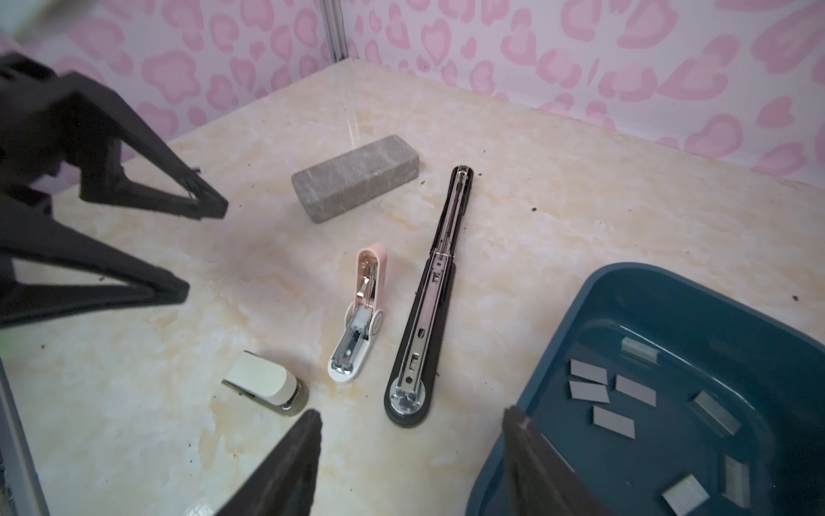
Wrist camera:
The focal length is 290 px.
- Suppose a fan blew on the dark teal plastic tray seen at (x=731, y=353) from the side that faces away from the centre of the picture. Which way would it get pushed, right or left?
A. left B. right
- A. left
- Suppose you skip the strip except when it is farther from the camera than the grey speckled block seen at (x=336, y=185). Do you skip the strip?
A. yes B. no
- A. yes
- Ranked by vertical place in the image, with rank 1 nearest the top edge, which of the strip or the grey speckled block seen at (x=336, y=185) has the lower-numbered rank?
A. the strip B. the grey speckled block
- B. the grey speckled block
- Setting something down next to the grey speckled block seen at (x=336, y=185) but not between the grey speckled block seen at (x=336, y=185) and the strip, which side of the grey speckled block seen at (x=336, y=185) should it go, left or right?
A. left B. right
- A. left
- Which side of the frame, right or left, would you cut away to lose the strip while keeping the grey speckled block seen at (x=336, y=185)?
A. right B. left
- A. right
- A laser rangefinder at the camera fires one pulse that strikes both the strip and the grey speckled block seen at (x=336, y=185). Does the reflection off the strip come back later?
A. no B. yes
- A. no
